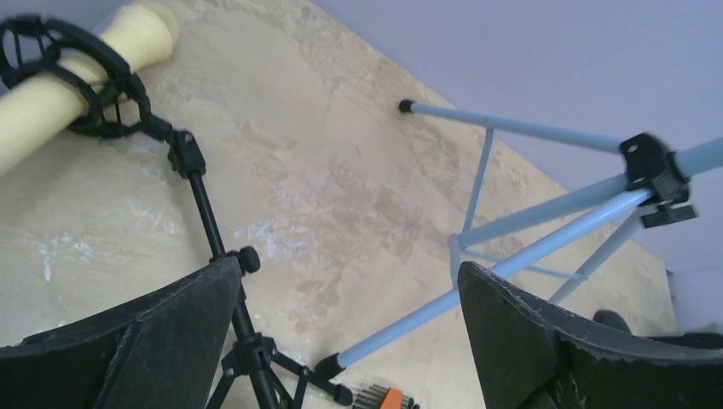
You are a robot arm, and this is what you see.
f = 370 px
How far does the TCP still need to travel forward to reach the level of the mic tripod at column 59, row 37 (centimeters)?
Approx. 17.5 centimeters.
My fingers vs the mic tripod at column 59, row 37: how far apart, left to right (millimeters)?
Left 206 millimeters.
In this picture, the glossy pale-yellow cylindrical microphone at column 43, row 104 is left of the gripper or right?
Left.
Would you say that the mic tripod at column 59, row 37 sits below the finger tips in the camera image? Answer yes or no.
No.
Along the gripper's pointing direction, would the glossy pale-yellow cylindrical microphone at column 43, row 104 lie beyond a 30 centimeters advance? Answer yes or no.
No.
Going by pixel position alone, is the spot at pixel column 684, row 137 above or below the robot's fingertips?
Above.
